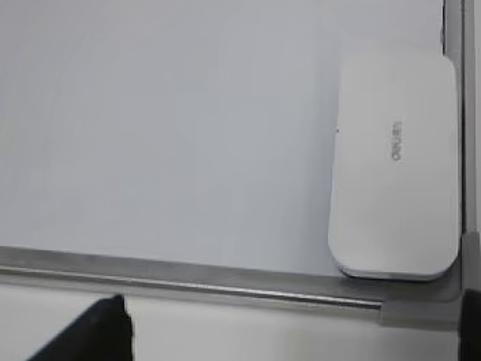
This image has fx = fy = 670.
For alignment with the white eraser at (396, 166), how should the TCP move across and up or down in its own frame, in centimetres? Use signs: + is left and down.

-5.6, +5.0

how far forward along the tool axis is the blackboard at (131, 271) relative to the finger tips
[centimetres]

20.7

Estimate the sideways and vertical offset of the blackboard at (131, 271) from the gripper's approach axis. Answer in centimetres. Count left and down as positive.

+8.0, +10.7

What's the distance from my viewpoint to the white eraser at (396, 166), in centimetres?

33.3

